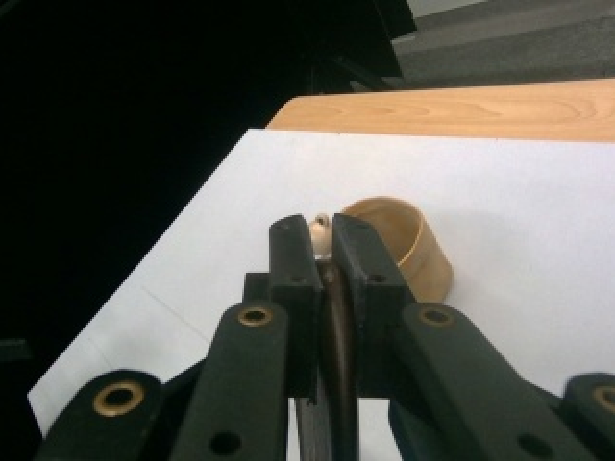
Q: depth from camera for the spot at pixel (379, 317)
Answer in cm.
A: 7.8 centimetres
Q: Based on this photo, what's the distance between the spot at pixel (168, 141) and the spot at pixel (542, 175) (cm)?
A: 111.4 centimetres
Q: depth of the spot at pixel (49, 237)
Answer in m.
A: 1.071 metres
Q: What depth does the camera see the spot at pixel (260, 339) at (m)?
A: 0.066 metres
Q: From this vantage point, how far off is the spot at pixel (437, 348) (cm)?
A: 6.5 centimetres
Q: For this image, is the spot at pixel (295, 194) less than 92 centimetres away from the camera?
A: Yes
